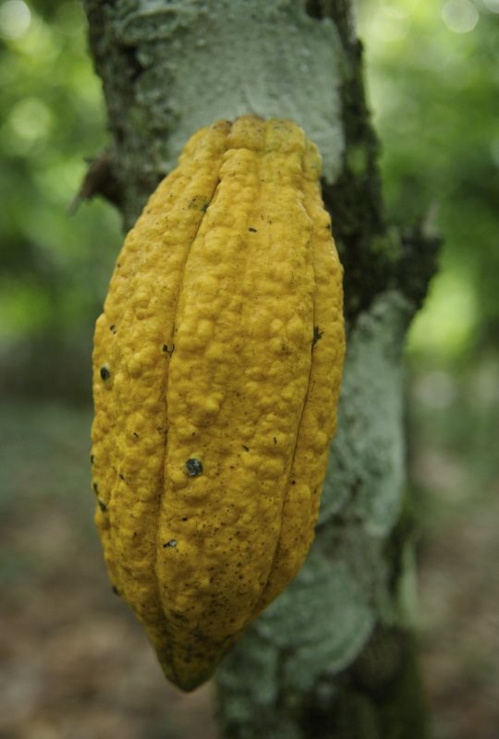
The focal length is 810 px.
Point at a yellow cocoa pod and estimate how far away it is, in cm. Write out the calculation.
Position in the image: (216, 389)
Edges: (184, 689), (249, 116)
Apparent span = sqrt((249 - 184)**2 + (689 - 116)**2) = 577 px
True span ~ 19.5 cm
Depth = focal length * true span / apparent span = 810 * 19.5 / 577 = 27.4 cm
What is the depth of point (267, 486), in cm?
26.8
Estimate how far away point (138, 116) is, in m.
0.337
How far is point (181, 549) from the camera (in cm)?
26.9
